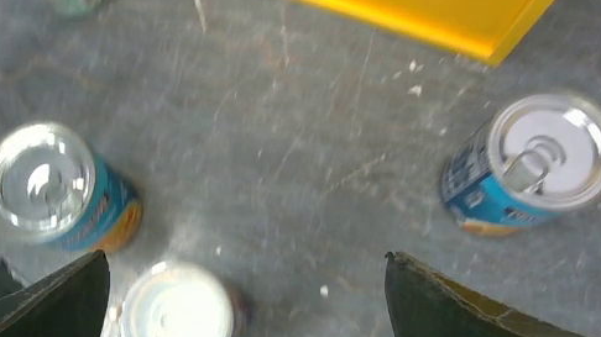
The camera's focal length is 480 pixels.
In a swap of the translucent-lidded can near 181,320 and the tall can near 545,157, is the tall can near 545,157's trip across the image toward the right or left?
Left
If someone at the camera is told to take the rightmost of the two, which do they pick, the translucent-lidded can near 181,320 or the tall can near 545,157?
The tall can
